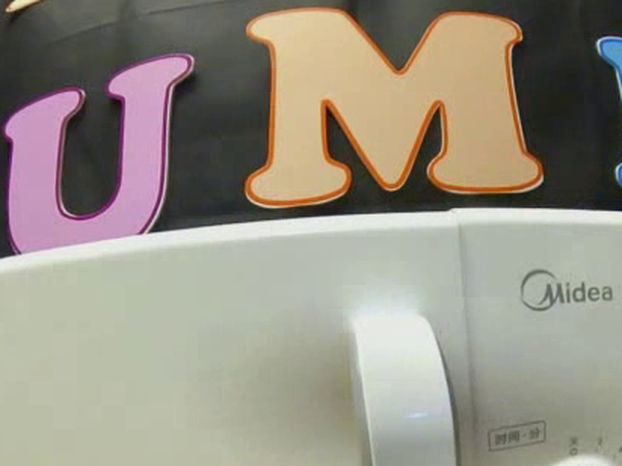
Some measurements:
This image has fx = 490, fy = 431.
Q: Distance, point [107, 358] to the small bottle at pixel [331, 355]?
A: no small bottle in view
